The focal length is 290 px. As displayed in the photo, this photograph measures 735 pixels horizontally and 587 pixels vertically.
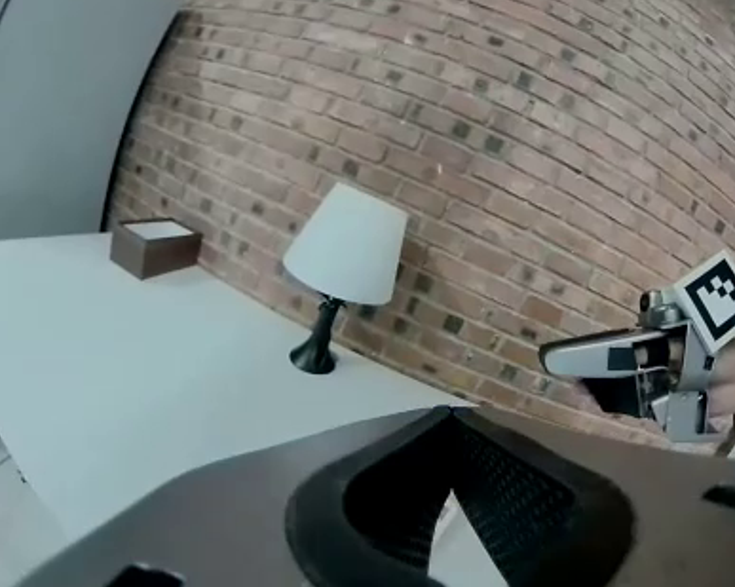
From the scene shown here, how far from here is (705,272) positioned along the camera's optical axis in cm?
12.0

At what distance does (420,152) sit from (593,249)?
0.456 meters

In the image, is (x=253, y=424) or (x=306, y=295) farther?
(x=306, y=295)

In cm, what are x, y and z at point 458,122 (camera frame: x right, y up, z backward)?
(18.3, 37.7, -53.9)

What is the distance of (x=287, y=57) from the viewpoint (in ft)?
2.047

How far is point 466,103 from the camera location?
52.4cm

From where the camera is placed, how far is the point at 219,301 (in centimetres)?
69.9

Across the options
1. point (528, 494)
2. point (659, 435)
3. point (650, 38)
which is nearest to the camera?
point (528, 494)

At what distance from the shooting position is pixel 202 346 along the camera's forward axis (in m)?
0.534

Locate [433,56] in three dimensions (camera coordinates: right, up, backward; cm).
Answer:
(12.0, 54.5, -52.0)

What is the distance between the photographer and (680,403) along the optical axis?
0.441ft

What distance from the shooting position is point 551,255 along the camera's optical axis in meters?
0.537

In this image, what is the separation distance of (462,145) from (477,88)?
0.142 meters

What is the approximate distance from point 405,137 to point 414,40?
0.250 metres

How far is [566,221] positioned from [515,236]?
126mm

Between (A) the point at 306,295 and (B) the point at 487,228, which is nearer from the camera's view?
(B) the point at 487,228

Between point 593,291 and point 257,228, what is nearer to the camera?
point 593,291

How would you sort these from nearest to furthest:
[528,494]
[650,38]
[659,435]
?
1. [528,494]
2. [650,38]
3. [659,435]

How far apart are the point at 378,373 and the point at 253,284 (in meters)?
0.397

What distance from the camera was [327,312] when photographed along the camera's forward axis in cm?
58.1

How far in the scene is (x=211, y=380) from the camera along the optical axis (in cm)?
47.0

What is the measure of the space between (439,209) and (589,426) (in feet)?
2.316

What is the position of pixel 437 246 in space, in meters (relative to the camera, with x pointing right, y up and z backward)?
(0.152, 0.105, -0.611)
